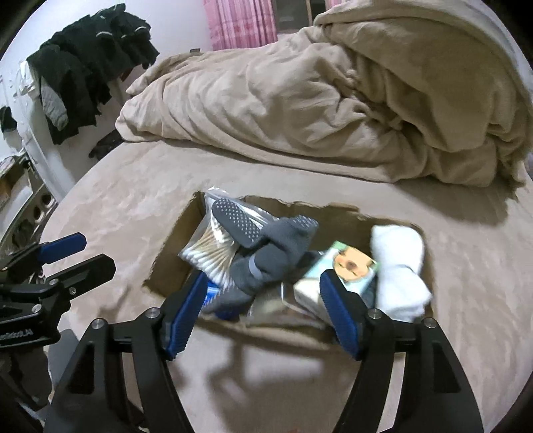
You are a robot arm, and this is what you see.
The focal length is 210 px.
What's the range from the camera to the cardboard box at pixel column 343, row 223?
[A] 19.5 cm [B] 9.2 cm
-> A
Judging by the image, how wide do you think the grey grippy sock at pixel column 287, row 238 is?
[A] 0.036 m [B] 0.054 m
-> A
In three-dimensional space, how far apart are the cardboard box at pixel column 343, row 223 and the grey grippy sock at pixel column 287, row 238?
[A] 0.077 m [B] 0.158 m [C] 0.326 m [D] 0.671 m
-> A
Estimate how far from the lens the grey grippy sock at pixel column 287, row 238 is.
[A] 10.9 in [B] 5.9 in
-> B
